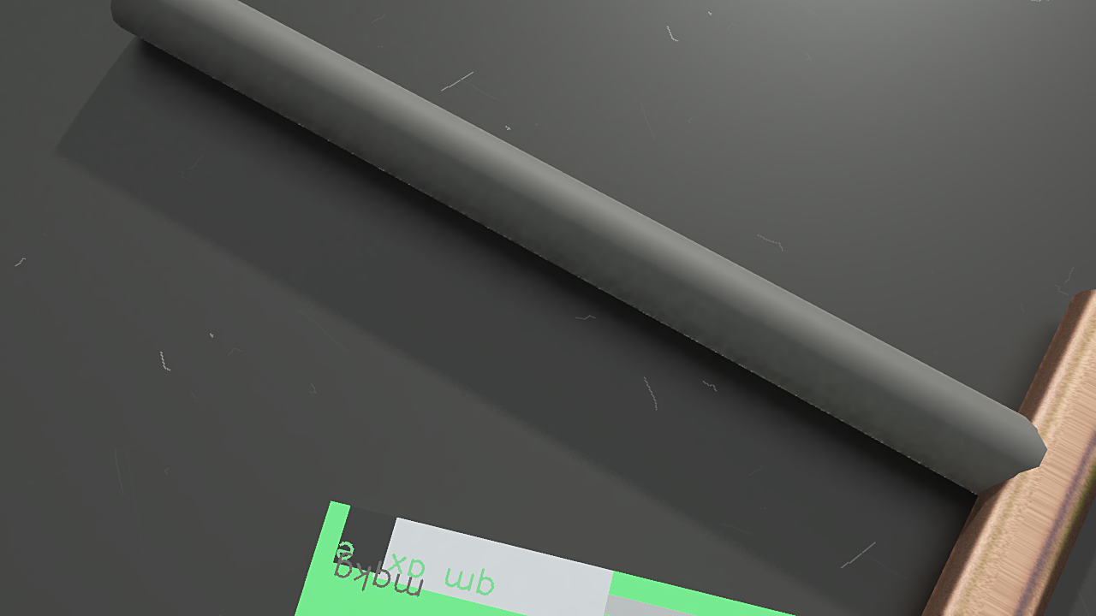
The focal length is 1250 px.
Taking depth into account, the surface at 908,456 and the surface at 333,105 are 193 mm apart.
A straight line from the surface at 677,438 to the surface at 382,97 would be 132 mm long.
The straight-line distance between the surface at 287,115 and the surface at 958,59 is 215 mm.
